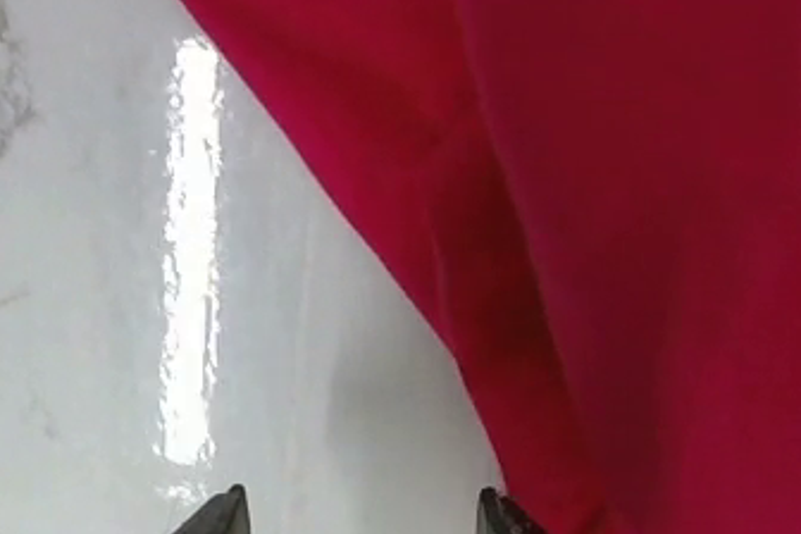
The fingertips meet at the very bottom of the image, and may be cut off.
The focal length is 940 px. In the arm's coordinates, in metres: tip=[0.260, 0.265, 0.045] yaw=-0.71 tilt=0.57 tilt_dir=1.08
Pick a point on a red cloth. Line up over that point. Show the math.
Red cloth: at (728, 122)
Spot straight below the gripper: (385, 442)
Gap right in the picture ≈ 0.050 m
Gap up in the picture ≈ 0.061 m
Picture right, in the arm's axes = (cos(yaw), sin(yaw)) = (cos(-0.71), sin(-0.71)) = (0.758, -0.652)
Picture up, in the arm's axes = (-sin(yaw), cos(yaw)) = (0.652, 0.758)
Move = gap right × picture right + gap up × picture up = 0.050 × (0.758, -0.652) + 0.061 × (0.652, 0.758) = (0.078, 0.014) m
Goal = tip + move = (0.260, 0.265) + (0.078, 0.014) = (0.338, 0.279) m
Length of the move = √(0.078² + 0.014²) = 0.079 m
Lined up before moving (within 0.02 m)? 0.079 ≥ 0.02, so no
